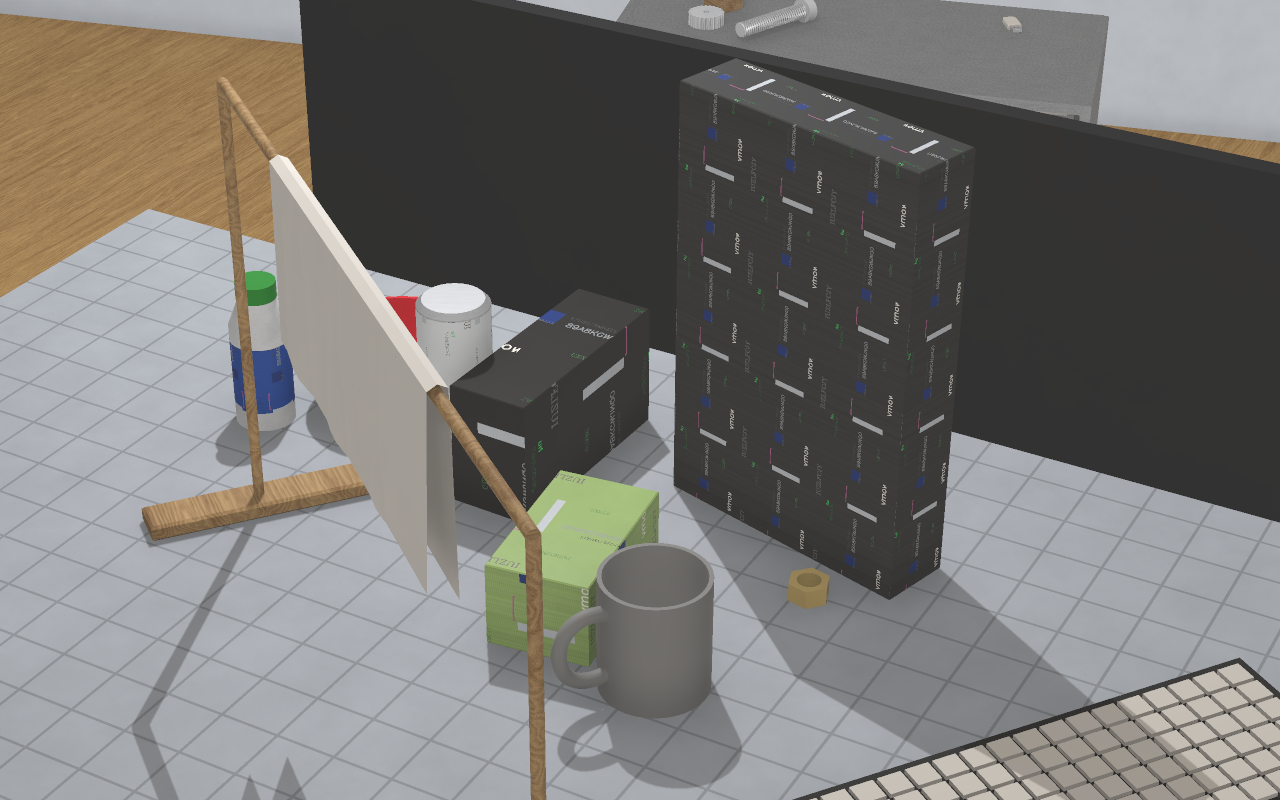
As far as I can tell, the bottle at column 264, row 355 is 174 cm from the camera.
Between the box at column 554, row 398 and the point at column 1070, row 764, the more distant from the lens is the box at column 554, row 398.
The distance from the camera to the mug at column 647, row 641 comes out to 145 cm.
